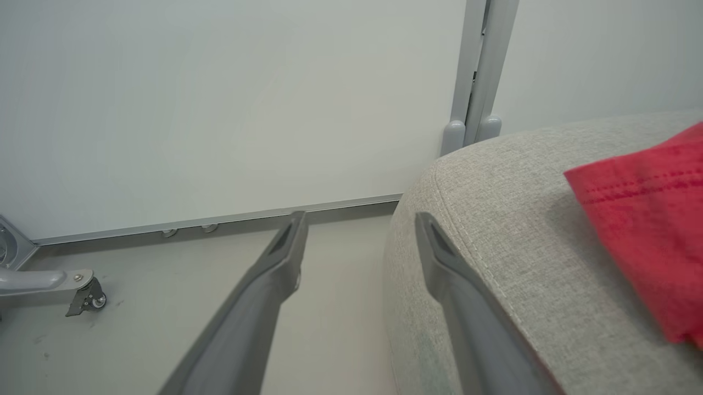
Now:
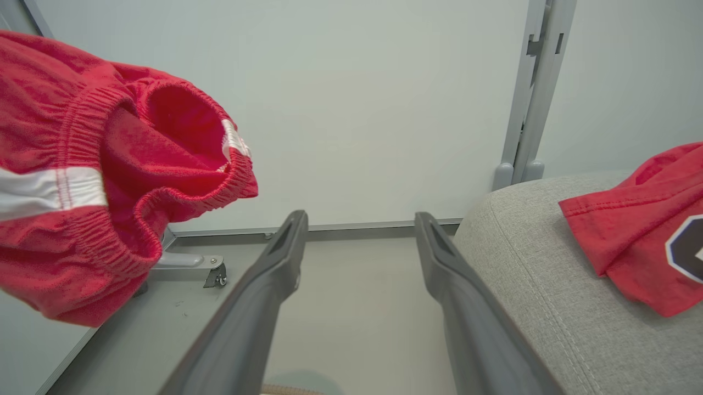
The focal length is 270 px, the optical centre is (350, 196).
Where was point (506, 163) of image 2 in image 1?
[456, 121]
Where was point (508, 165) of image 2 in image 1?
[459, 124]
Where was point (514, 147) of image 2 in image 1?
[466, 101]
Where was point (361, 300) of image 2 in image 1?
[283, 310]
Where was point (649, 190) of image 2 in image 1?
out of view
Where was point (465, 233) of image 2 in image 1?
[400, 226]
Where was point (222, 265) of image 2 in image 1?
[93, 282]
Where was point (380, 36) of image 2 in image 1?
out of view
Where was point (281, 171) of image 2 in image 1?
[155, 146]
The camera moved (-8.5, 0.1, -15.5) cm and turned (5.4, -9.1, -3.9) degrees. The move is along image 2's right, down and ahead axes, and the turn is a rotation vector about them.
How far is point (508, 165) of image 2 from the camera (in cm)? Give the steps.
Same point in image 1: (459, 124)
Lens distortion: small
With the camera's turn undone = (459, 124) rotated by (-5.4, 9.1, 3.9) degrees = (514, 155)
Parallax in y = 155 − 165 = -10 px
Pixels from centre = 155 − 196 = -41 px
Depth = (focal length × move down − pixels from centre × move ahead) ÷ parallax = (270 × 0.1 − (-41) × (-15.5)) ÷ (-10) = (27 − 635.5) ÷ (-10) = -608.5 ÷ (-10) = 60.9 cm
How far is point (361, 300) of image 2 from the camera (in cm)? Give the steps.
Same point in image 1: (283, 310)
Lens distortion: small
With the camera's turn undone = (283, 310) rotated by (-5.4, 9.1, 3.9) degrees = (317, 334)
Parallax in x = 317 − 361 = -44 px
Pixels from centre = 317 − 350 = -33 px
Depth = (focal length × move right − pixels from centre × move ahead) ÷ parallax = (270 × (-8.5) − (-33) × (-15.5)) ÷ (-44) = (-2295 − 511.5) ÷ (-44) = -2806.5 ÷ (-44) = 63.8 cm
